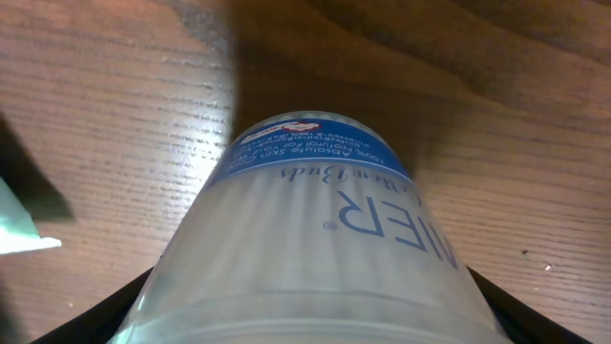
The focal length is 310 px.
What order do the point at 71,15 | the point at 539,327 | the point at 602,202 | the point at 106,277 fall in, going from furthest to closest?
the point at 106,277 → the point at 602,202 → the point at 71,15 → the point at 539,327

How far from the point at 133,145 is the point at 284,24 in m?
0.07

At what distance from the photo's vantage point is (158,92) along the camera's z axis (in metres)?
0.10

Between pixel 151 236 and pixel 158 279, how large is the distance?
0.268 ft

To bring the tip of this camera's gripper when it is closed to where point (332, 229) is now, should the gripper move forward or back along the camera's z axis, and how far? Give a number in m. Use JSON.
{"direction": "back", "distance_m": 0.035}

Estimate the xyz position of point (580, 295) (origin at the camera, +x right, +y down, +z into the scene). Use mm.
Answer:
(131, 59, 145)

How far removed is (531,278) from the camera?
0.462ft

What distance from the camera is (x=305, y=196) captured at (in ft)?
0.22

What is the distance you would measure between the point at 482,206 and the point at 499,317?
0.234 feet

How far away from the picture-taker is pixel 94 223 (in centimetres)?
13.2

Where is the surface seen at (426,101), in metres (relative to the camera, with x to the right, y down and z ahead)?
(0.042, -0.023, 0.105)

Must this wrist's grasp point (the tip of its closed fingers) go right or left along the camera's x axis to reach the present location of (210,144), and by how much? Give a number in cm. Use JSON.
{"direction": "left", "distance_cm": 3.4}

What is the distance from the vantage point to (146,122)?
4.35 inches

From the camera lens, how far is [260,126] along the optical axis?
4.12 inches

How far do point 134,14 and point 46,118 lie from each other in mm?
53

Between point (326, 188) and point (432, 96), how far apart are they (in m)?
0.06

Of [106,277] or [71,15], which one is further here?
[106,277]

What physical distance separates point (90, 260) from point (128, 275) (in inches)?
0.71

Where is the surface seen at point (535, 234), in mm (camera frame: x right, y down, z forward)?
(98, 27, 129)

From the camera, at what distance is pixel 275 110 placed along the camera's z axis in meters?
0.11

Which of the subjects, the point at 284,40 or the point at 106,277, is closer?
the point at 284,40

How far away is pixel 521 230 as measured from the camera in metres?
0.13

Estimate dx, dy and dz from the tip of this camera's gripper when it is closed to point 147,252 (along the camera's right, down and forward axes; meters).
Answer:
(-0.070, 0.002, 0.045)

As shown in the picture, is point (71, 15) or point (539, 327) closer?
point (539, 327)

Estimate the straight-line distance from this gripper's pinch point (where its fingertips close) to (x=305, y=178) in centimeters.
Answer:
4.0

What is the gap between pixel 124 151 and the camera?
116 mm

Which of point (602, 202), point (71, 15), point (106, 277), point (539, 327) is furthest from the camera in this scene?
point (106, 277)
